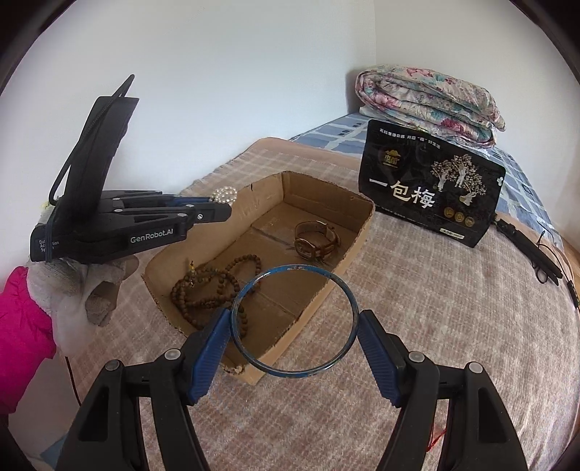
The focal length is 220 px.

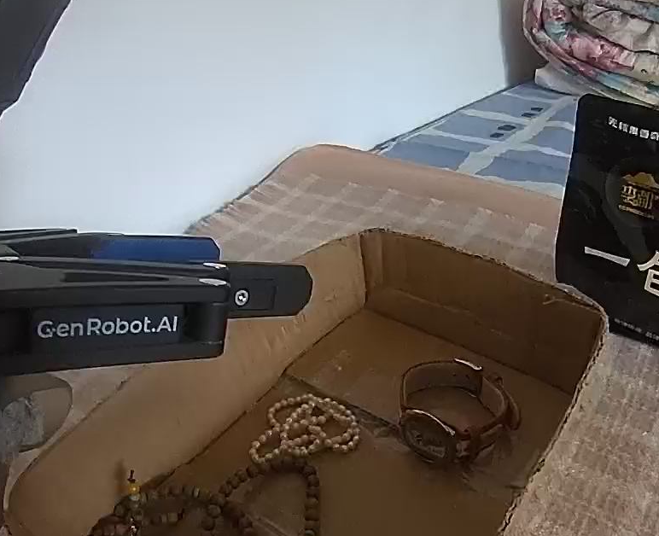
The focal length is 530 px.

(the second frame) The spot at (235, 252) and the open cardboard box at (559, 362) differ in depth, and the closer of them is the open cardboard box at (559, 362).
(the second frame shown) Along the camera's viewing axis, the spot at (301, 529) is 21.6 centimeters out.
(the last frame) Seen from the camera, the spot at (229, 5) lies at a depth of 48.8 centimeters.
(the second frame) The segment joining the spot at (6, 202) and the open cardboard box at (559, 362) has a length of 41.0 centimeters.
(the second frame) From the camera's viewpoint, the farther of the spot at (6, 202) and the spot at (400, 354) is the spot at (6, 202).
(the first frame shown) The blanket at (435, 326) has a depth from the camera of 21.2 centimeters.
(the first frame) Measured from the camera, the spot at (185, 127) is 38.2 centimeters away.
